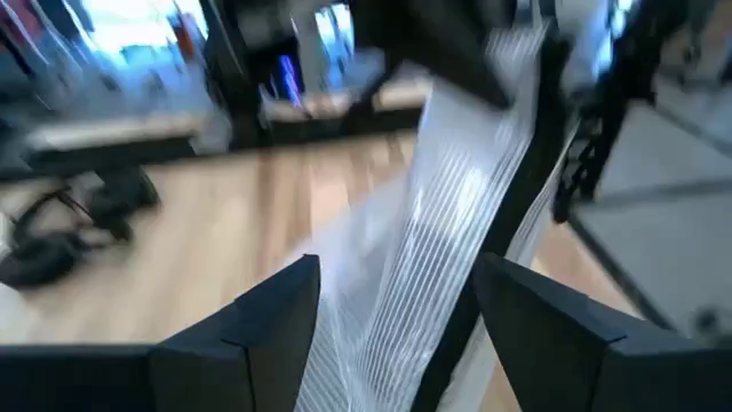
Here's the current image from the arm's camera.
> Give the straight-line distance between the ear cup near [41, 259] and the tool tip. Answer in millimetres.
445
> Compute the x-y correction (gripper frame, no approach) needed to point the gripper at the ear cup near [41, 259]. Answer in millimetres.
left: 352, down: 124
